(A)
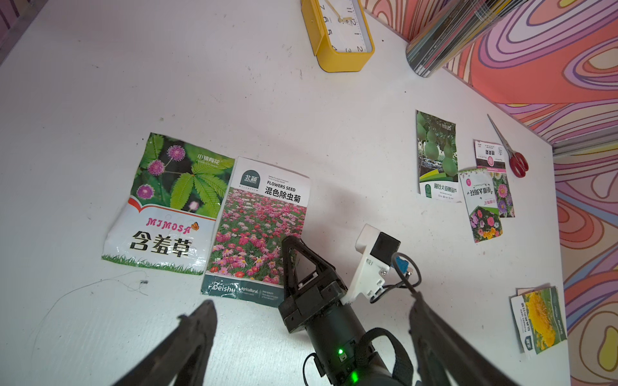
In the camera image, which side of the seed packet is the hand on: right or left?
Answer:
right
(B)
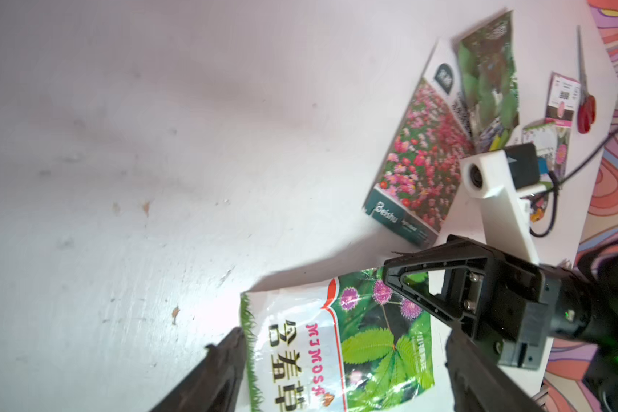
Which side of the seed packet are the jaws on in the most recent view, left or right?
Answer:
left
